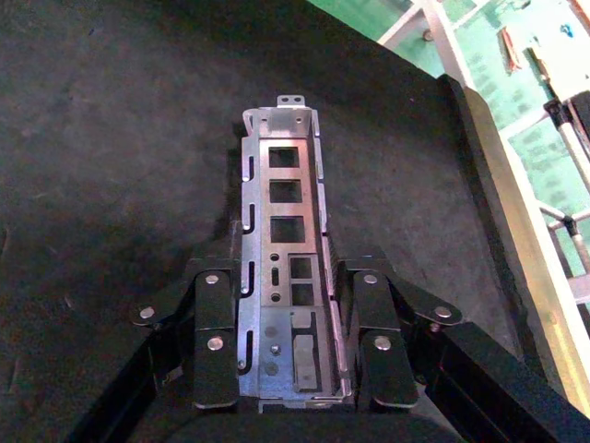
Farther one, the olive strip at pixel 513,232 or the black container at pixel 53,185? Reply in plain English. It's the olive strip.
I want to know how far the spot at 389,407 is from the camera. Report lengths in centimeters. Reply in plain English. Maybe 8.4 cm.
Tell me the distance between the spot at 389,407 and the olive strip at pixel 513,232. Report lengths in centimeters. Reply in plain English. Just about 29.9 cm.
How much distance lies between the black container at pixel 53,185 and the spot at 286,64, point to point? Report lengths in centimeters. Reply in plain English. Around 16.0 cm, point to point.
Verify: the spot at 463,410 has smaller depth from the camera than the spot at 161,131. (Y/N) Y
Check which of the spot at 461,101 and the spot at 286,64 is farther from the camera. Reply in plain English. The spot at 461,101 is the farther one.
